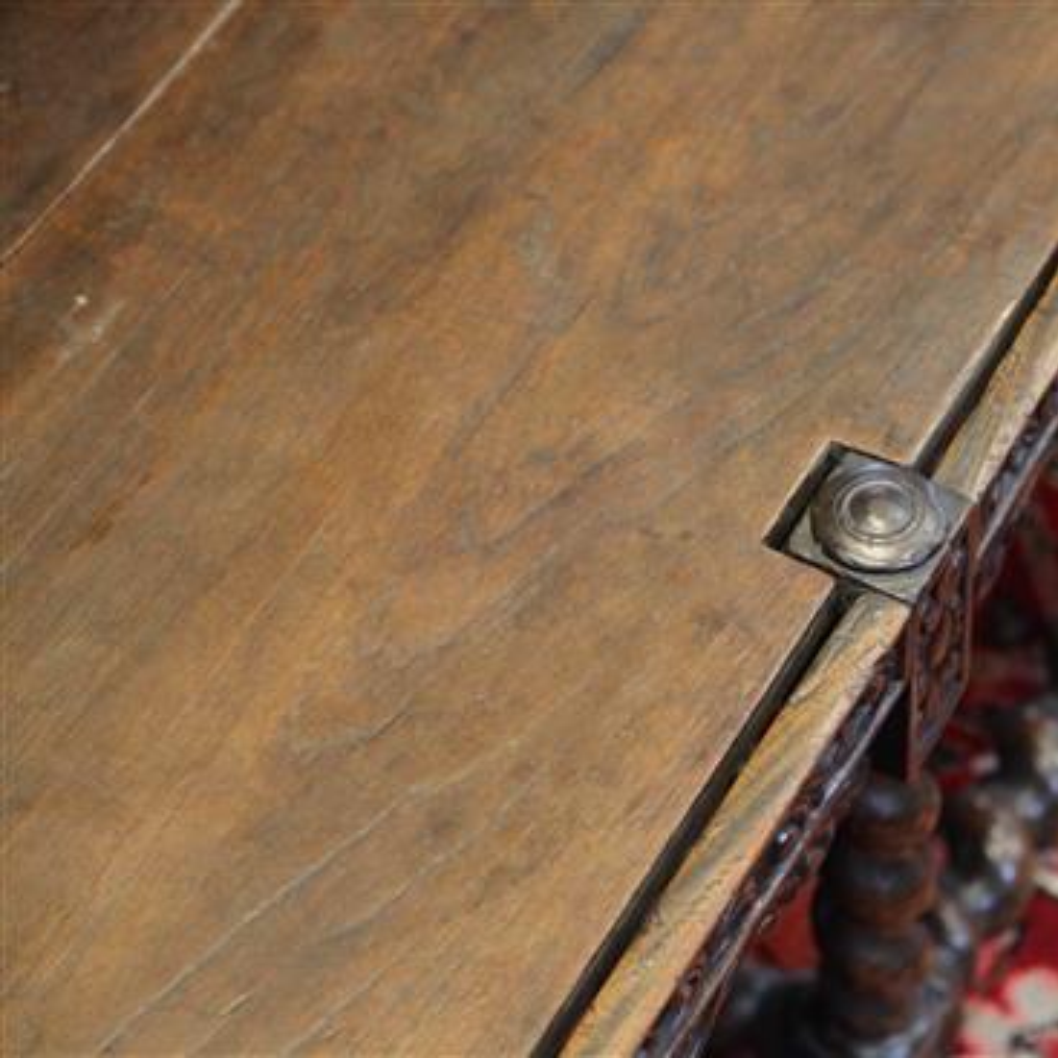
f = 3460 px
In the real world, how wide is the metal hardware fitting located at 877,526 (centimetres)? Close to 4.8 cm.
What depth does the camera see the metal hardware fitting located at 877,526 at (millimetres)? Estimated at 1044 mm.
